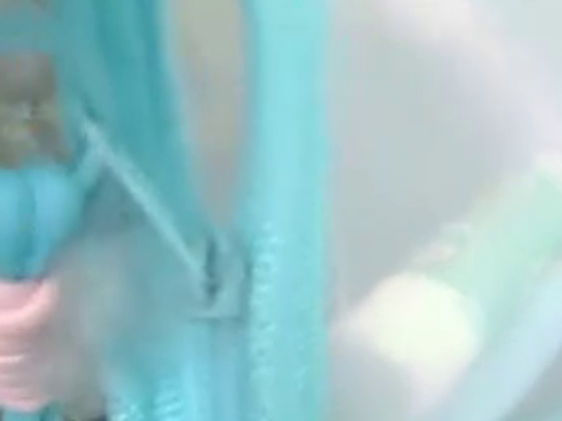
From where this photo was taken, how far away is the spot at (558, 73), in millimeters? 239 mm
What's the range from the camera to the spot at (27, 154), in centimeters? 19.2 cm
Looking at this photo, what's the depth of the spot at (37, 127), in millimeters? 195 mm
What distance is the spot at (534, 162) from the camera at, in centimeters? 22.9 cm
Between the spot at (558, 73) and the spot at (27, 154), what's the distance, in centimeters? 13.3 cm
